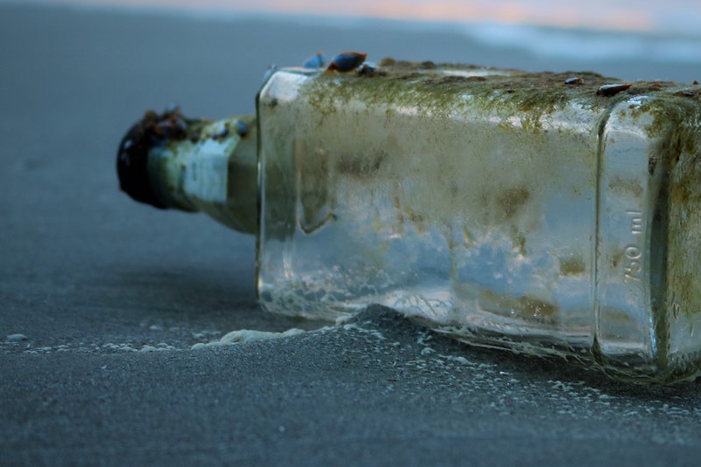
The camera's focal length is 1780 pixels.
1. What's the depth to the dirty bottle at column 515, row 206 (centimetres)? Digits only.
55.6
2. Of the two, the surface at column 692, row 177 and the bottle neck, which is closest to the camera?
surface at column 692, row 177
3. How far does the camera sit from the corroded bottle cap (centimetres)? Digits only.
64.1
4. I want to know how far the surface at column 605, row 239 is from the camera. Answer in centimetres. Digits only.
53.4
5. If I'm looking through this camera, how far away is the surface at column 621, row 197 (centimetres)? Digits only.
52.9
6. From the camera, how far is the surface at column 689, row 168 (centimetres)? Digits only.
53.2
